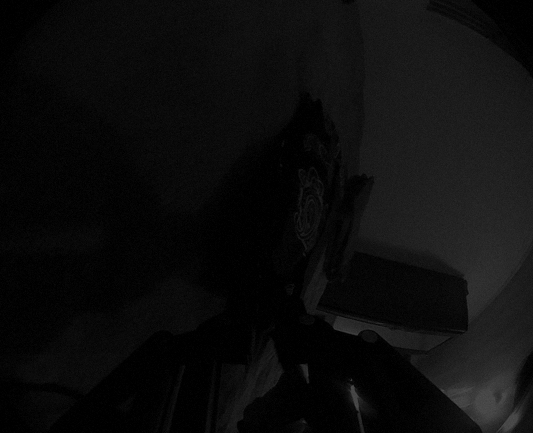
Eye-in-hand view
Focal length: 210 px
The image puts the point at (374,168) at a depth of 1.085 meters.
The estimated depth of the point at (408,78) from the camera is 0.644 meters.
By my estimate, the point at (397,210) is 1.204 meters from the camera.
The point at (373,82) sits 0.741 meters from the camera.
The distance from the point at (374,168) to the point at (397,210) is 0.368 meters.
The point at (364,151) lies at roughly 1.042 meters from the camera.
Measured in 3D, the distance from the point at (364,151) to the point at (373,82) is 0.425 meters.
